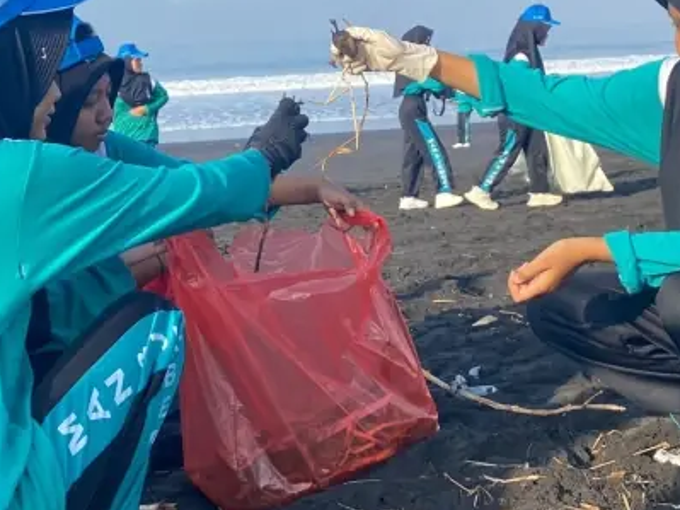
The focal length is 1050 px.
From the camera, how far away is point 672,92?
3.14 m

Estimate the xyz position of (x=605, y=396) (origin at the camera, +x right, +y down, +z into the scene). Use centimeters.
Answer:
(94, 49, 378)

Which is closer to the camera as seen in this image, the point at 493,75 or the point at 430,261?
the point at 493,75

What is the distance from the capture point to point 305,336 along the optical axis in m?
3.06

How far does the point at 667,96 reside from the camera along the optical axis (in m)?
3.17

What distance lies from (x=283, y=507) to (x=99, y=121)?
1.26m

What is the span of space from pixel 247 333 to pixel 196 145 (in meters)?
13.5

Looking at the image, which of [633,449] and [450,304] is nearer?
[633,449]

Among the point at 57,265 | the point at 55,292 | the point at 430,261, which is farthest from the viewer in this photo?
the point at 430,261

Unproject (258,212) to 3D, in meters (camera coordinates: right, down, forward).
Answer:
(-0.21, -0.11, 2.71)

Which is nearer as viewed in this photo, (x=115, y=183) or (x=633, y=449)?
(x=115, y=183)

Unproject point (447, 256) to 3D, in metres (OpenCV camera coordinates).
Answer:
(0.66, 0.01, 6.54)

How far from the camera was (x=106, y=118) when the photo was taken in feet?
10.6

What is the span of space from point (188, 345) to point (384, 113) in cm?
1623

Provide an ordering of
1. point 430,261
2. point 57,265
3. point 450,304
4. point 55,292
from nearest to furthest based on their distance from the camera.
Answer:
point 57,265
point 55,292
point 450,304
point 430,261

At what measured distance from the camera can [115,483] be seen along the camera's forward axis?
2.62 meters

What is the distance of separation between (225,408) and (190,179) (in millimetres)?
770

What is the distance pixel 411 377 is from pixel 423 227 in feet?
15.8

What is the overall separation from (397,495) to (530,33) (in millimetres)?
7768

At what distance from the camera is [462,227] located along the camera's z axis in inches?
311

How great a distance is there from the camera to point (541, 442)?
3.41 meters

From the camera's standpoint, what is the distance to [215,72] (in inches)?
1543

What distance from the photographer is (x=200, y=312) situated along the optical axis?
290 cm
